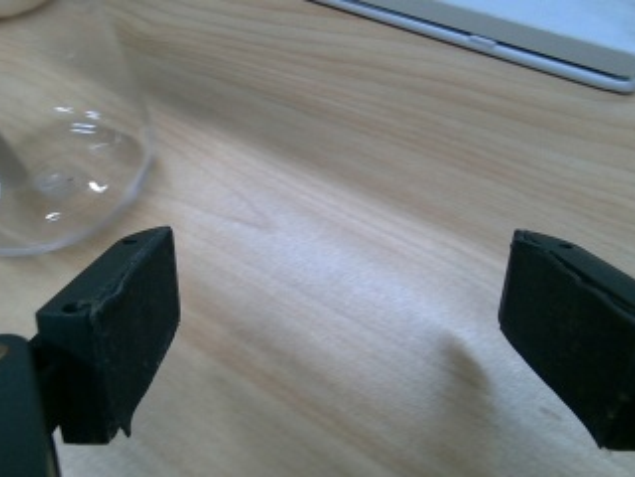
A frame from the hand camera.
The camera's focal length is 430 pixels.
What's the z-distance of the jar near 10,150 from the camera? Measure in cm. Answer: 12.9 cm
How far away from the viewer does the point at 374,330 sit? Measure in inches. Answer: 4.6 in
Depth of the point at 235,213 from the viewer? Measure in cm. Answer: 13.8 cm
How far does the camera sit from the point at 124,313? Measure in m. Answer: 0.069 m
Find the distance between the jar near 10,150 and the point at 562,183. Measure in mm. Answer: 176 mm
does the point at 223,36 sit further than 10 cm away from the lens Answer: yes
